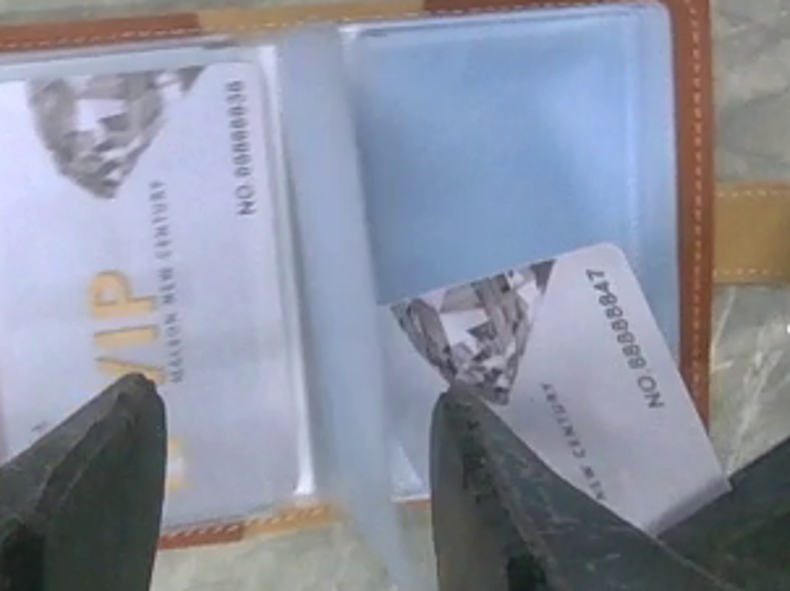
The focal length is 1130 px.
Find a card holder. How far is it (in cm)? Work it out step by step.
Pixel: (487, 126)
Edges: (292, 13), (319, 517)
Size in pixels = sqrt((319 - 292)**2 + (517 - 13)**2) = 505 px
Physical size ~ 10.1 cm
Depth = focal length * physical size / size in pixels = 1130 * 10.1 / 505 = 22.6 cm
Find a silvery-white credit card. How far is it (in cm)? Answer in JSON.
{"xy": [542, 336], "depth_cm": 18.2}
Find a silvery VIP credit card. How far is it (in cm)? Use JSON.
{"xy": [119, 205], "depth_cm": 20.7}
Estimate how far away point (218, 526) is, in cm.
22.9
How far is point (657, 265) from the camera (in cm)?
22.7
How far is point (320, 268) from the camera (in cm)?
21.5
